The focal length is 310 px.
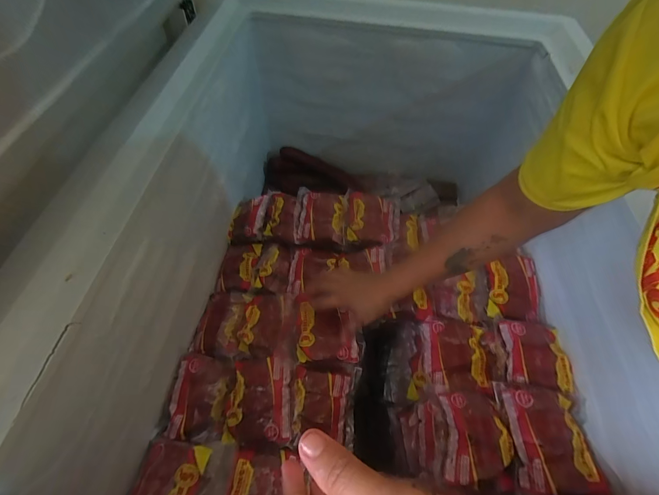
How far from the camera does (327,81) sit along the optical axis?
0.756 metres

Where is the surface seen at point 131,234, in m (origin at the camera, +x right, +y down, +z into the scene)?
(-0.245, -0.016, 0.383)

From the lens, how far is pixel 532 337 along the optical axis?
486 millimetres

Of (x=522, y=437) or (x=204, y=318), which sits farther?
(x=204, y=318)

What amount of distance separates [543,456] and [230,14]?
2.822 ft

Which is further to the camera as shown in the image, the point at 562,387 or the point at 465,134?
the point at 465,134

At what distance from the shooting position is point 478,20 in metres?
0.642

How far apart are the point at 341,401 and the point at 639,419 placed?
1.208 feet

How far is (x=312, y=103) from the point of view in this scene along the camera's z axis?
2.604 ft

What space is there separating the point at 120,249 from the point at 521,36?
0.854m

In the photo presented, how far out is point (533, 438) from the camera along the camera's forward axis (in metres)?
0.410

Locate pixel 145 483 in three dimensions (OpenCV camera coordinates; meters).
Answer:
(-0.243, 0.312, 0.409)

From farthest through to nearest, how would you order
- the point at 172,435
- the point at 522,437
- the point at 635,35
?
the point at 172,435
the point at 522,437
the point at 635,35

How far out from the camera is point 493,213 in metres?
0.383

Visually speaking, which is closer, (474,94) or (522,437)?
(522,437)

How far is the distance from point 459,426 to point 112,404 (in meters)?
0.446

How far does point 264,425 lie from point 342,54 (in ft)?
2.471

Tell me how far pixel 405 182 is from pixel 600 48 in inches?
29.29

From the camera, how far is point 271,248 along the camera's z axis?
658 millimetres

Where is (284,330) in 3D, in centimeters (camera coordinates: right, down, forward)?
(-7.9, 14.4, 53.9)

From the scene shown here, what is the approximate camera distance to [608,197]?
11.17 inches

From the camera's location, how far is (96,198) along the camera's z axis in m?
0.361

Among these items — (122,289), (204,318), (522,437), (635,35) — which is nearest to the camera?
(635,35)
